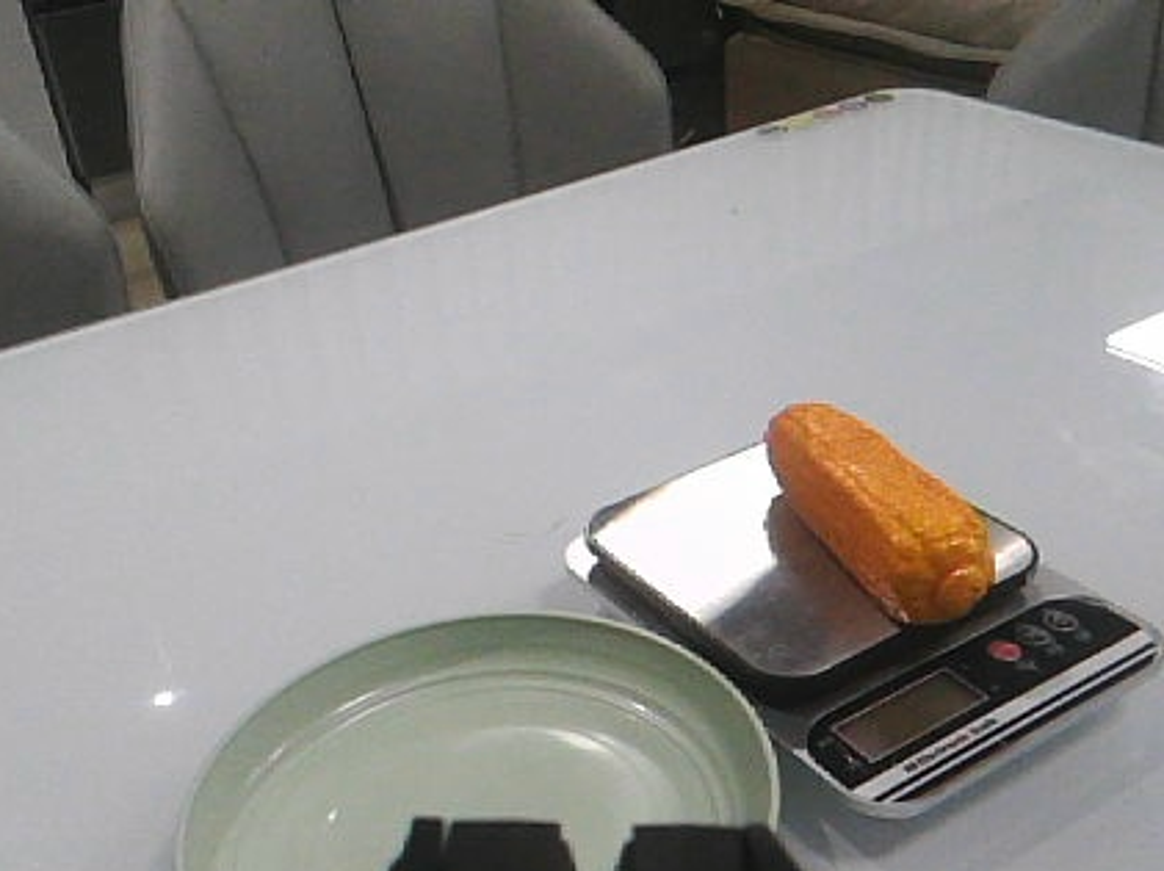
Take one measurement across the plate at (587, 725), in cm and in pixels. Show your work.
True size ~ 19.5 cm
Opposite edges: (179, 861), (762, 729)
Size in the image = sqrt((762 - 179)**2 + (861 - 729)**2) = 598 px
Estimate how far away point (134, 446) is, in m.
0.730
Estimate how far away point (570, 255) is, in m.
0.902
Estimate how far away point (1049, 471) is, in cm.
63.8
